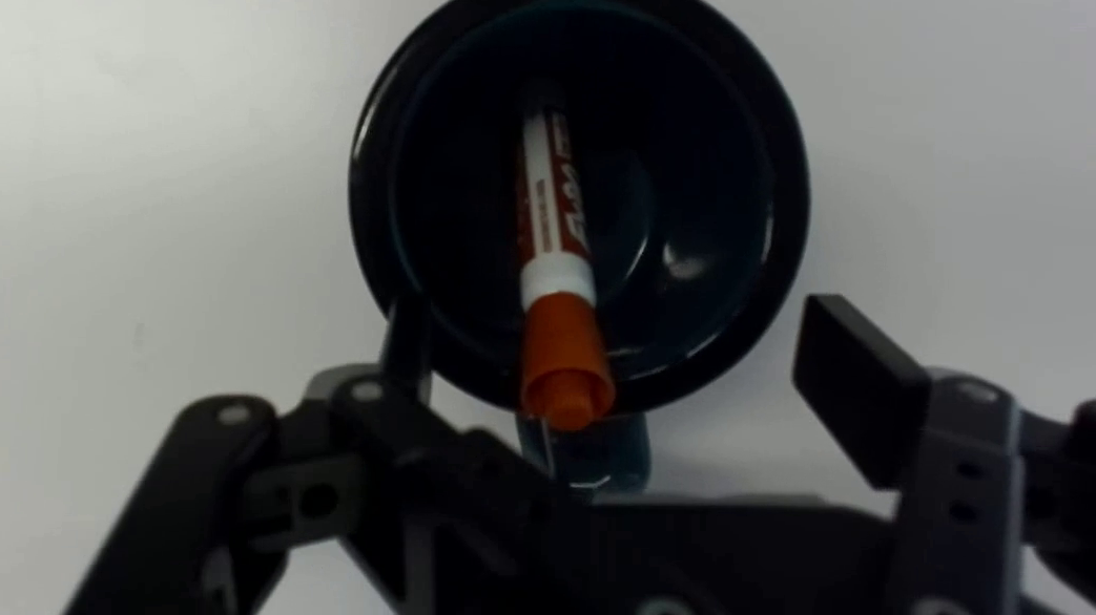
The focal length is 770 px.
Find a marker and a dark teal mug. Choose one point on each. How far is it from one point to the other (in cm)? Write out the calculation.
Marker: at (556, 206), depth ≈ 18.6 cm
Dark teal mug: at (789, 173), depth ≈ 17.2 cm
Difference across the image ≈ 5.1 cm
Depth difference = 18.6 - 17.2 = 1.4 cm
Total distance = sqrt(difference across the image^2 + depth difference^2) = sqrt(5.1^2 + 1.4^2) = 5.3 cm
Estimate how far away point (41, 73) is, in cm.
24.7
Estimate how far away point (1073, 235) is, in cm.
27.4
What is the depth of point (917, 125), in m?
0.270
